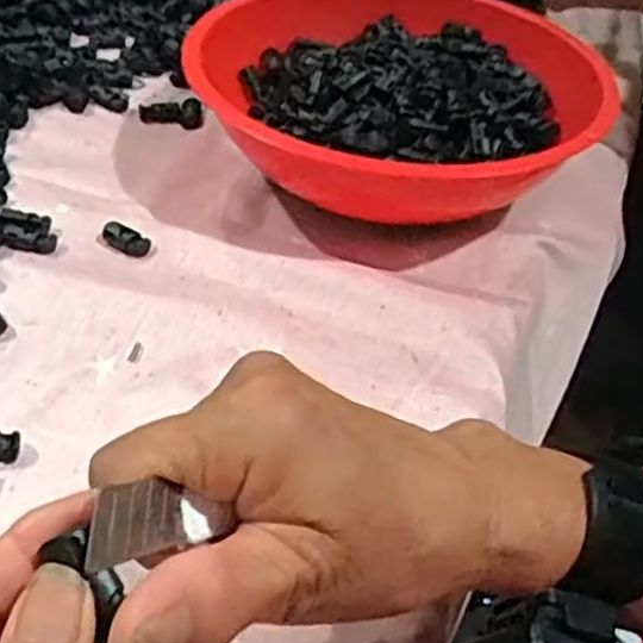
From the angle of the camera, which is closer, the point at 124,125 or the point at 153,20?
the point at 124,125

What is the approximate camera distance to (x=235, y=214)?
1.670 feet

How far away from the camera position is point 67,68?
60.0 centimetres

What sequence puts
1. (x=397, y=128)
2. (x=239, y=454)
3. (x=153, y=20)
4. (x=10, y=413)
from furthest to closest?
(x=153, y=20)
(x=397, y=128)
(x=10, y=413)
(x=239, y=454)

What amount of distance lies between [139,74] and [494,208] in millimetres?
283

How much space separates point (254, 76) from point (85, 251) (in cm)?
16.5

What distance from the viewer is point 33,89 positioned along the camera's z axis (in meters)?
0.577

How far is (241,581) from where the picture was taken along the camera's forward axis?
0.212 m

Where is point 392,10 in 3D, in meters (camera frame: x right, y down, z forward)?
(0.048, -0.211, 0.593)

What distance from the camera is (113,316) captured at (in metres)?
0.435

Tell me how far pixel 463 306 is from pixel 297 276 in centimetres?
8.8

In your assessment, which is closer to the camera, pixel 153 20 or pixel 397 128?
pixel 397 128

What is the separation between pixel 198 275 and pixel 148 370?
0.067 metres

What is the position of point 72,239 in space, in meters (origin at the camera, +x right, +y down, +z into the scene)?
(-0.136, -0.045, 0.483)

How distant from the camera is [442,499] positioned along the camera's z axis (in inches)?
9.99

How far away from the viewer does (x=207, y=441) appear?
0.227m

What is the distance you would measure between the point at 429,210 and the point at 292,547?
28.2 centimetres

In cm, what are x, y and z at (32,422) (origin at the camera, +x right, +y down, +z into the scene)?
(-12.6, 4.4, 38.7)

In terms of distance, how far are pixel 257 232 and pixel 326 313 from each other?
76 mm

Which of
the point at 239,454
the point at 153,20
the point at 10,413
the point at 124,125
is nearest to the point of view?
the point at 239,454

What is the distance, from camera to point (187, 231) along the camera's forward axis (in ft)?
1.598

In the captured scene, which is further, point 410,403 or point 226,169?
point 226,169

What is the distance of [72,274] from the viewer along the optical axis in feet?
1.499
